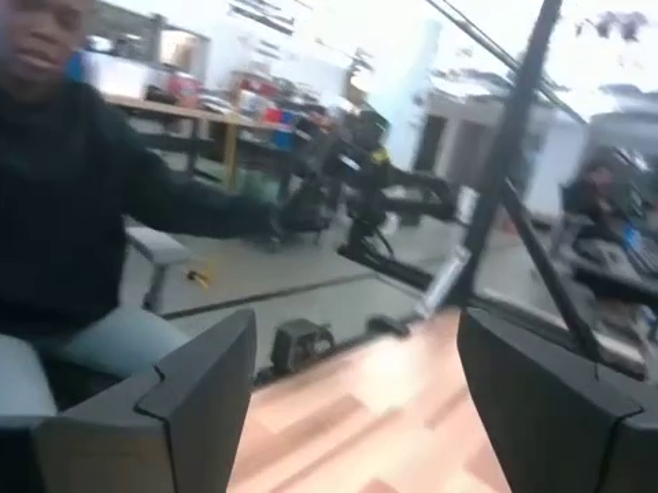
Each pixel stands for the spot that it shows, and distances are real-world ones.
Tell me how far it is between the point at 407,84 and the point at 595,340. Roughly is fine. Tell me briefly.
3415 millimetres or so.
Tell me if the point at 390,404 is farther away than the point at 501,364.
Yep
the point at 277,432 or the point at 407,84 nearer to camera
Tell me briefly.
Should be the point at 277,432.
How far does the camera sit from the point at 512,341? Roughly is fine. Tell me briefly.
I'd say 85 millimetres.
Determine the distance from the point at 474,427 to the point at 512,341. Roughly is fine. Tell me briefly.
Looks like 441 millimetres.
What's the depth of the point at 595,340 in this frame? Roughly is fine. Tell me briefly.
Depth: 694 millimetres.
